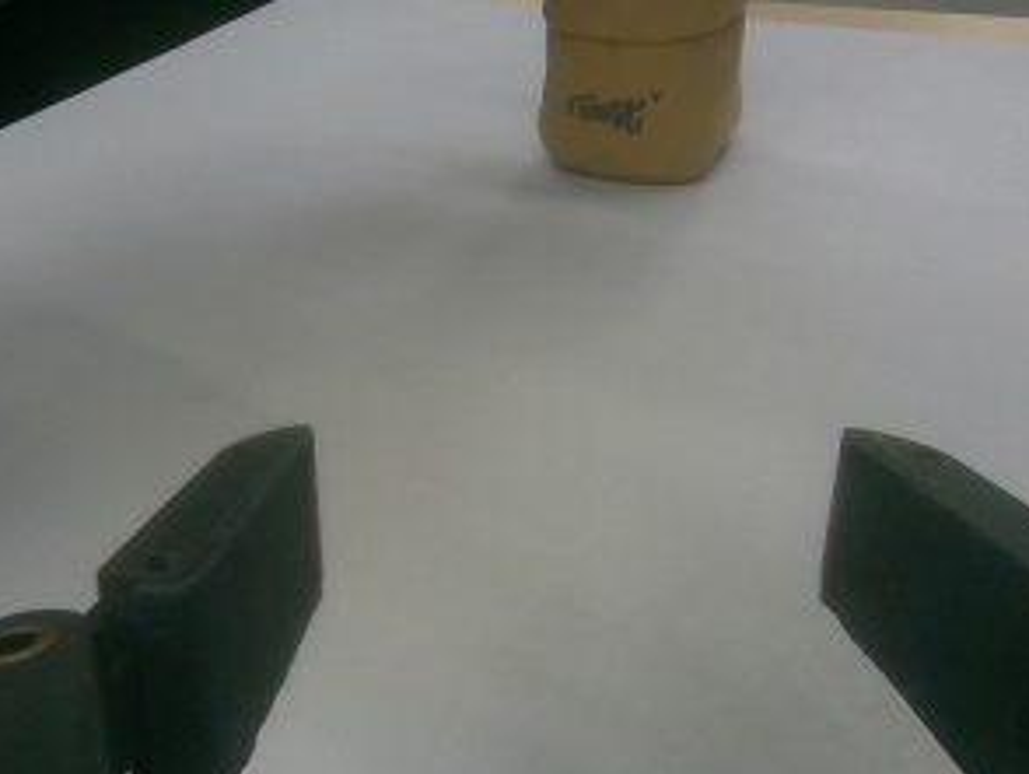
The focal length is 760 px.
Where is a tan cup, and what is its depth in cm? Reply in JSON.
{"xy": [642, 103], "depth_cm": 28.8}
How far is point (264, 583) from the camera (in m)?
0.08
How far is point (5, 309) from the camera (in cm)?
31.2
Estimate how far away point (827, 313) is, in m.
0.24
